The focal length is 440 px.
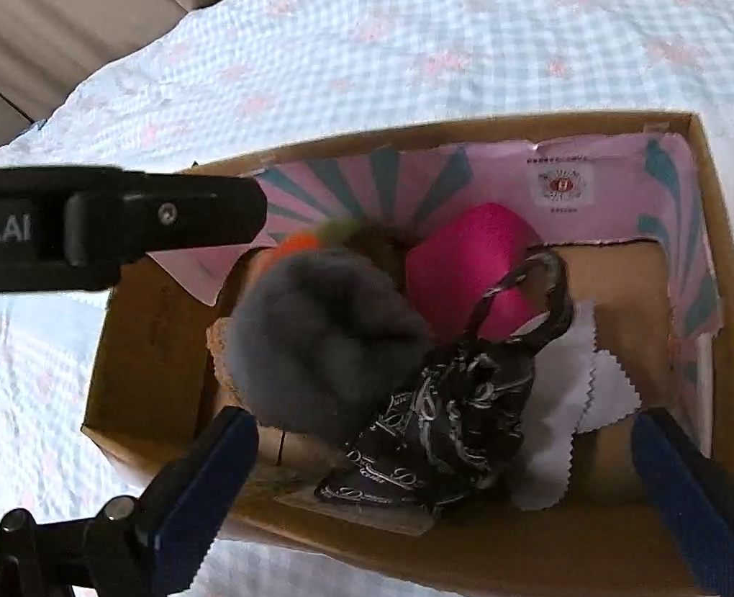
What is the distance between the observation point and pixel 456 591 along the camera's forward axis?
0.345 feet

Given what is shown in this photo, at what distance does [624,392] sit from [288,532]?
0.446 feet

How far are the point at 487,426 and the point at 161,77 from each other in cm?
69.1

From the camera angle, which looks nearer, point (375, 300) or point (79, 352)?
point (375, 300)

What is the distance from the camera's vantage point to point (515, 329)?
0.545 feet

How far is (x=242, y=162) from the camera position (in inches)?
8.85

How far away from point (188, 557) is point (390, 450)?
0.090 meters

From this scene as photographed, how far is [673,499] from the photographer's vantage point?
7.3 centimetres

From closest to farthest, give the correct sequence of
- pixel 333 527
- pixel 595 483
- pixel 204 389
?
1. pixel 333 527
2. pixel 595 483
3. pixel 204 389

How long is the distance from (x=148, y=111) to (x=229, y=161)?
0.447 m

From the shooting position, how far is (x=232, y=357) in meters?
0.195

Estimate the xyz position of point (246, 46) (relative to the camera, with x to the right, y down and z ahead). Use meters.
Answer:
(-0.163, -0.309, 0.477)

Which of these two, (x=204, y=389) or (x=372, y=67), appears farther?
(x=372, y=67)

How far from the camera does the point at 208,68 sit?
504mm

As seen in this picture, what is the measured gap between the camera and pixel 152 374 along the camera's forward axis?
257mm

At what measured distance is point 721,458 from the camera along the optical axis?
0.290ft

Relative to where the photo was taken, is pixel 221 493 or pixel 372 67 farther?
pixel 372 67

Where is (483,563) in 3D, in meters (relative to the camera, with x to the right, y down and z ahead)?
(0.031, 0.079, 0.110)

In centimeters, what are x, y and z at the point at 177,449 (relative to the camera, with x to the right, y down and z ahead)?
(-11.9, 9.1, 24.2)

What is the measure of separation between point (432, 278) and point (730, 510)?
0.165 meters

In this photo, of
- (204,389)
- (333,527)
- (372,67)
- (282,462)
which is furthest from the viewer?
(372,67)

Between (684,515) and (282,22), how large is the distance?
566 mm

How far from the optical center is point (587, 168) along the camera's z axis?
0.159 metres
